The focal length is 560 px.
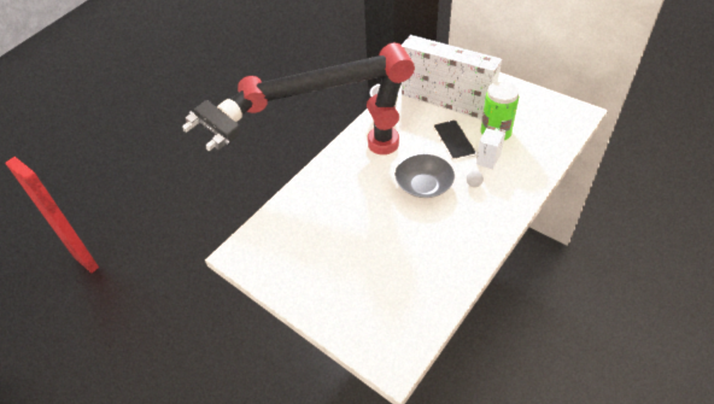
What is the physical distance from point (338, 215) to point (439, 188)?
0.877 feet

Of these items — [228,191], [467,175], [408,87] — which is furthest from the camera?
[228,191]

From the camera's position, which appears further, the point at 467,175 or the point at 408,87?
the point at 408,87

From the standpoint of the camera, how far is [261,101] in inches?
56.71

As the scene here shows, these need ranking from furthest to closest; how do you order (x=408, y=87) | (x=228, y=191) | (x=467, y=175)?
(x=228, y=191) > (x=408, y=87) > (x=467, y=175)

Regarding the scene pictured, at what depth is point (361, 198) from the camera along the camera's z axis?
1453mm

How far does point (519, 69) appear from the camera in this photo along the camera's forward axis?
1.865 m

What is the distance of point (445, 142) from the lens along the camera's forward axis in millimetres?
1556

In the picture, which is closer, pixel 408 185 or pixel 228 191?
pixel 408 185

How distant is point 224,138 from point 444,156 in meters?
0.586

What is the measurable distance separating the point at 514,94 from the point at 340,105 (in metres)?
1.531

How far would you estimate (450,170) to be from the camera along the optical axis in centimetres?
145.7

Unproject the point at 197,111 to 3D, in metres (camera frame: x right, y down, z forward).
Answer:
(-0.398, -0.225, 1.368)

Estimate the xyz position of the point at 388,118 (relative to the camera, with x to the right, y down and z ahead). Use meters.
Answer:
(0.082, -0.215, 1.456)

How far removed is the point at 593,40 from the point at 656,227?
3.305 feet

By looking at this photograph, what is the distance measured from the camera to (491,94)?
57.46 inches

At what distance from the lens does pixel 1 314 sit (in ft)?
7.136

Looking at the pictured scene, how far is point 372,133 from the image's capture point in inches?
61.24

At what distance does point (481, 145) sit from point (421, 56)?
314 mm

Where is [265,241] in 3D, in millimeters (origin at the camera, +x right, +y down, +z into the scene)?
(-224, 98, 1377)

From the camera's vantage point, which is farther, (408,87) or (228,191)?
(228,191)

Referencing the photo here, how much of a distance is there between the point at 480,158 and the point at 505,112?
133mm

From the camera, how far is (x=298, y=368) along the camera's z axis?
1997 mm
